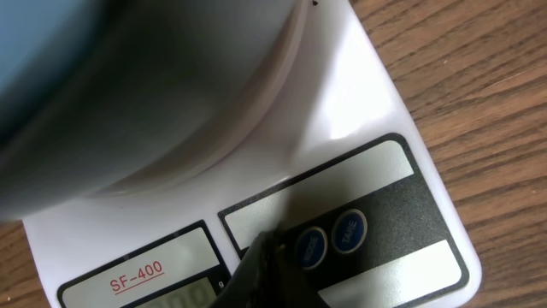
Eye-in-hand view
How long would a straight line from the white scale at (376, 120) to the spot at pixel (188, 181) be? Answer: 2.7 inches
What's the distance to the spot at pixel (334, 125) from the camera position? Answer: 3.7 inches
Estimate the true distance between the spot at pixel (379, 102) and the spot at pixel (384, 202). Answer: 1.3 inches
How far does the white scale at (376, 120) lie from the point of view of this shot? Answer: 3.6 inches
Estimate depth: the spot at pixel (402, 120). Answer: 3.5 inches
Give me the depth of the spot at pixel (188, 181). Answer: 3.9 inches
